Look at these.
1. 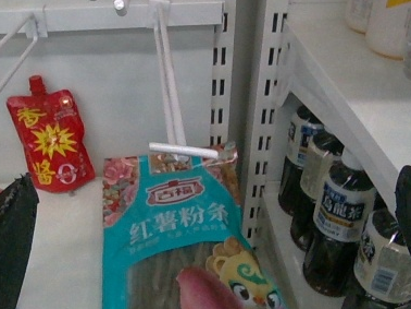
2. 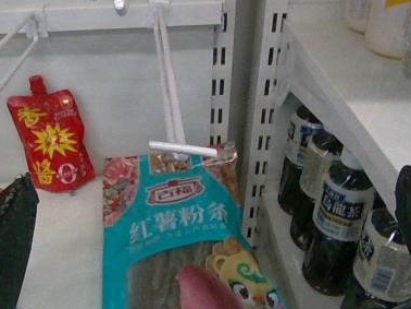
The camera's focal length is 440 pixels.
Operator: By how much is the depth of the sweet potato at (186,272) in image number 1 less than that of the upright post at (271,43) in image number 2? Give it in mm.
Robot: 132mm
